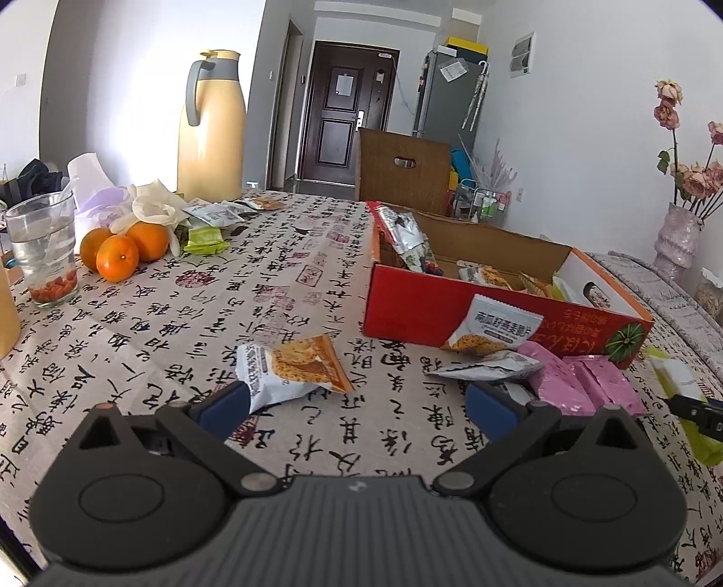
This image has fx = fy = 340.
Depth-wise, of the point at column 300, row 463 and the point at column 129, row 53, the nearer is the point at column 300, row 463.
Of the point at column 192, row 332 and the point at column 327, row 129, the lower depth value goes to the point at column 192, row 332.
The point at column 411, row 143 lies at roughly 1.21 metres from the camera.
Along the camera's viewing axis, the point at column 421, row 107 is 2.79 metres out.
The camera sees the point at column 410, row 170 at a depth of 1.23 metres.
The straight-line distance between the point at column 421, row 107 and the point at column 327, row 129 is 2.00 metres.
